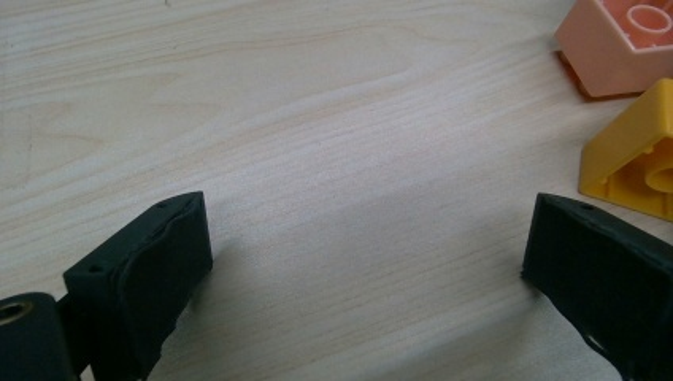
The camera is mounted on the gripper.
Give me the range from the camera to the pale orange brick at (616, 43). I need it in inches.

4.2 in

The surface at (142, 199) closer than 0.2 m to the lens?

yes

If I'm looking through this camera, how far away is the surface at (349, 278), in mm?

96 mm

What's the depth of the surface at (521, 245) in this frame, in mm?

100 mm

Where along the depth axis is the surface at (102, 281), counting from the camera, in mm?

55 mm

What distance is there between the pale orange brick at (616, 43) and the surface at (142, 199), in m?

0.156 m

